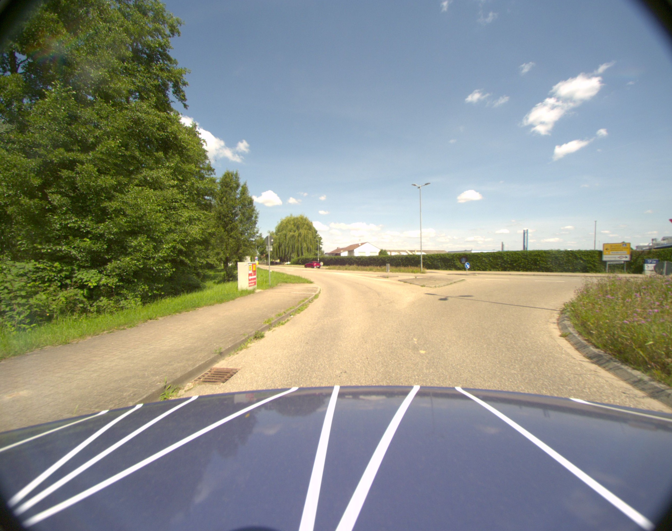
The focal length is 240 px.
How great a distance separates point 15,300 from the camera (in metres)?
5.35

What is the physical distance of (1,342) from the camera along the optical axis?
4.41 meters

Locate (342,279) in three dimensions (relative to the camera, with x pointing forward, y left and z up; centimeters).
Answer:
(2264, -52, -110)

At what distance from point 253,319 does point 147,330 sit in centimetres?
238

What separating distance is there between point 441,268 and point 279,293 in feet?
93.4

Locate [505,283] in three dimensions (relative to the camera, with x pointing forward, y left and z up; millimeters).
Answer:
(15752, -11220, -1006)

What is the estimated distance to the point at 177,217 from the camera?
43.8 feet

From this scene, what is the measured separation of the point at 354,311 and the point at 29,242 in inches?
405

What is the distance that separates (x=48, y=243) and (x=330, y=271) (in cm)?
2850

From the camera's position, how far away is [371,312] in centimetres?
791

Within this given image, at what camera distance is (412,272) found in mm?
27214

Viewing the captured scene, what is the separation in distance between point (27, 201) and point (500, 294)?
17.7 metres

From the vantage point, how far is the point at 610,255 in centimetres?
2333

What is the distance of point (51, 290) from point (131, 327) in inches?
137

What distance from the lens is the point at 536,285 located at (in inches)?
545

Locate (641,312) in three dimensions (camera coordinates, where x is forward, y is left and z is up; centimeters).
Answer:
(402, -518, -76)

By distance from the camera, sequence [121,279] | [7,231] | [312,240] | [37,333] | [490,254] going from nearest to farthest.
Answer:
1. [37,333]
2. [7,231]
3. [121,279]
4. [490,254]
5. [312,240]

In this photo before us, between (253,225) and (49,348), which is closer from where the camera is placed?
(49,348)

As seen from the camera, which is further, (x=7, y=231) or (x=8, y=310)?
(x=7, y=231)

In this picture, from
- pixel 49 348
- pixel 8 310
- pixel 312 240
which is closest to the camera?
pixel 49 348

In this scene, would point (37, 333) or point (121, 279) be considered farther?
point (121, 279)

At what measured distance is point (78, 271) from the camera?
754cm

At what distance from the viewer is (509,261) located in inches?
1123
